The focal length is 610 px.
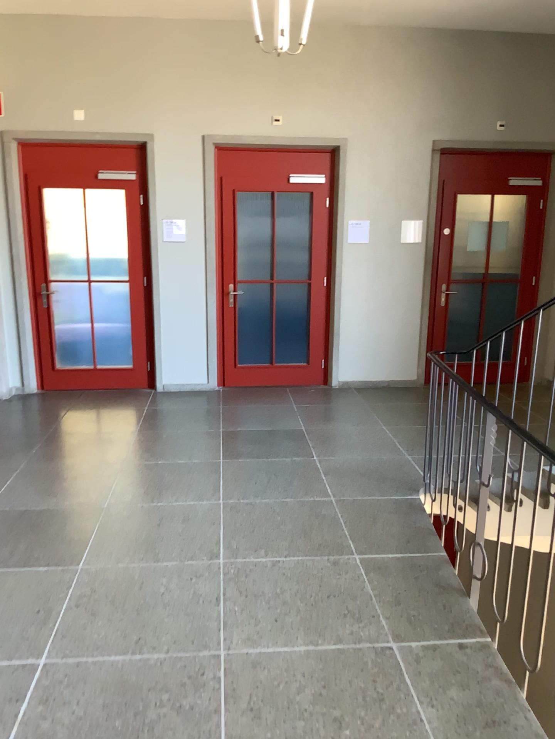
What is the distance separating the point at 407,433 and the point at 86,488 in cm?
253

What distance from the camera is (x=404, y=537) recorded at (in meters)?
3.29

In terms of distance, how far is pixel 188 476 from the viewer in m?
4.09

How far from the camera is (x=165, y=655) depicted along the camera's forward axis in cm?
237

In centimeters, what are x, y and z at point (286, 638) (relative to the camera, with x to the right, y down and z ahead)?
(4, 113, 248)

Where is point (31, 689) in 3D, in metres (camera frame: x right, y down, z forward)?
(-0.88, 1.18, 2.19)

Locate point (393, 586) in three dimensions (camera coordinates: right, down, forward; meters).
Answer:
(0.55, 1.05, 2.85)

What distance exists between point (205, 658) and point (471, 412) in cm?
166

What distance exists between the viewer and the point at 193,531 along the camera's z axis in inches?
132

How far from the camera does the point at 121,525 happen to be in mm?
3398

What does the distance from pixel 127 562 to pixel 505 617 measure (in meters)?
1.75

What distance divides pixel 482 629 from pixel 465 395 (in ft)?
3.58

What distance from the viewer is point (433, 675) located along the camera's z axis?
229 cm

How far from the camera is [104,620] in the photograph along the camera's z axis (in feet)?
8.46

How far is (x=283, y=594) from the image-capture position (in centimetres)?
277

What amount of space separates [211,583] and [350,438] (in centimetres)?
221

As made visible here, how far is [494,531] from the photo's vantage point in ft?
8.09
